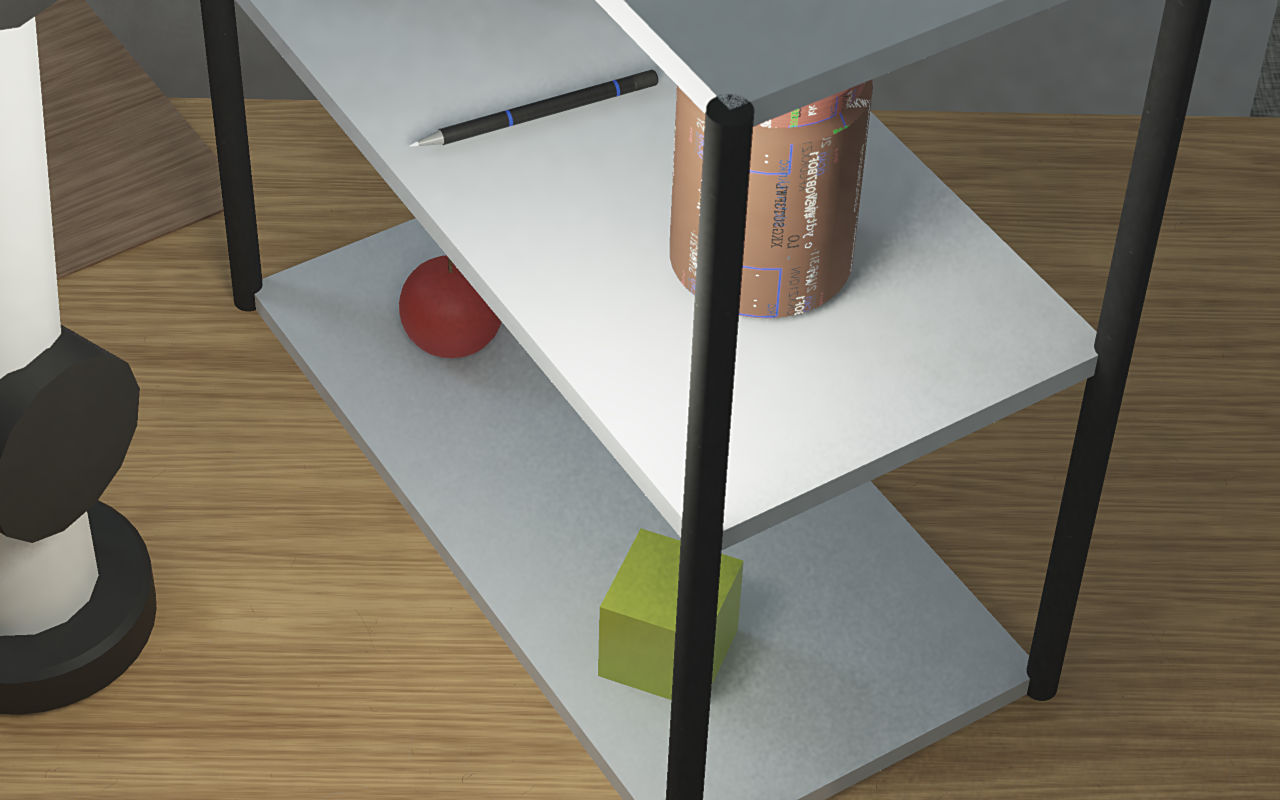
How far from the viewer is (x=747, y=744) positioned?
1.459m

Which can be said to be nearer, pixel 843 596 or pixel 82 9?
pixel 843 596

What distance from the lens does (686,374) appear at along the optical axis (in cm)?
129.6

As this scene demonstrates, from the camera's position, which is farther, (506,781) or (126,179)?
(126,179)

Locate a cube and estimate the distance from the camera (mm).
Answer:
[652, 615], 1442 mm

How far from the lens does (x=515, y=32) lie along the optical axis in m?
1.466

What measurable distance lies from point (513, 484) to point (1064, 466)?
32.4cm

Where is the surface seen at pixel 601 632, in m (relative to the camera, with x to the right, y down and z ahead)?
(-0.020, 0.123, 1.460)

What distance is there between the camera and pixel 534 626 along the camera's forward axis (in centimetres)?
151.0

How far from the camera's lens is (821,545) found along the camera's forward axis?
1.555 meters

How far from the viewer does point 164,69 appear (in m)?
2.223

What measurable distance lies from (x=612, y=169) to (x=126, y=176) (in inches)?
19.28

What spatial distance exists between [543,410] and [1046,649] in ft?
1.105

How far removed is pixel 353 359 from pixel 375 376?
0.77 inches

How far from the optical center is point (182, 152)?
1.785 metres

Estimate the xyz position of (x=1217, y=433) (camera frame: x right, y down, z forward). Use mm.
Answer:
(343, 20, 1642)

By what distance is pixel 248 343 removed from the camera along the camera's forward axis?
1.671 meters

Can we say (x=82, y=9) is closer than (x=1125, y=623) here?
No
